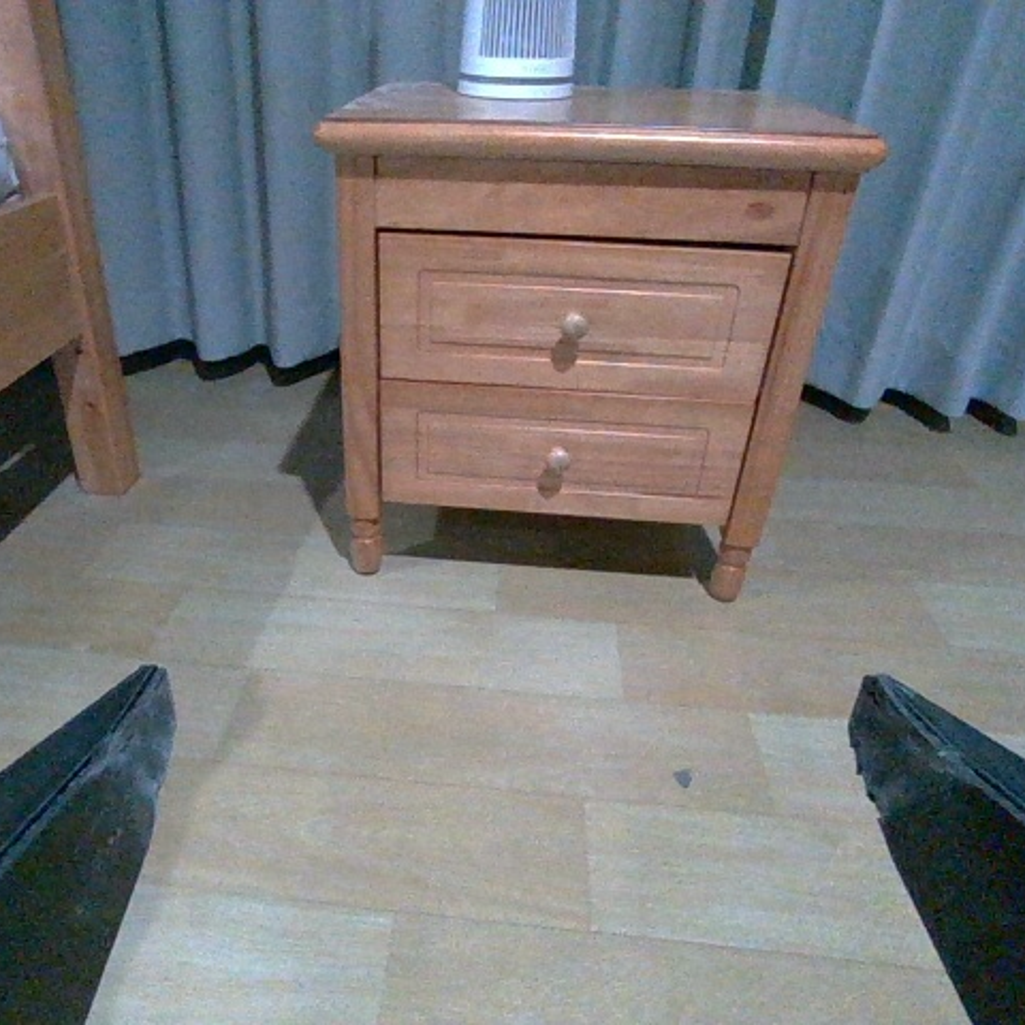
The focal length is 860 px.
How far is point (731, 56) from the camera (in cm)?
101.3
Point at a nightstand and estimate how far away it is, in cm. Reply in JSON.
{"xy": [588, 278], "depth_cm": 76.0}
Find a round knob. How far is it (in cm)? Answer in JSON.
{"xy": [573, 325], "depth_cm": 77.6}
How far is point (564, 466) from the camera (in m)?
0.847
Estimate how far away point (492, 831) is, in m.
0.677
